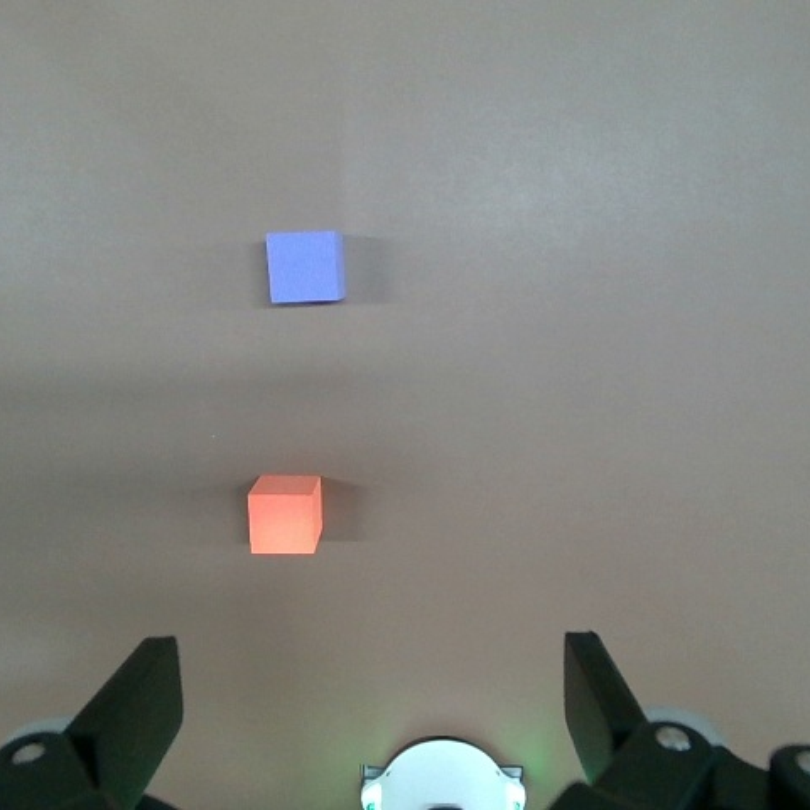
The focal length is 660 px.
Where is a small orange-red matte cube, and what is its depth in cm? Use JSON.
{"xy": [282, 502], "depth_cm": 61.6}
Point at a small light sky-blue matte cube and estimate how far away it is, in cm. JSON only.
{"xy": [304, 260], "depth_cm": 57.5}
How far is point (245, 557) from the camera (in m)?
0.69
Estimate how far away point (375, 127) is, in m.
0.59
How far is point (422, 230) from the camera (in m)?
0.61
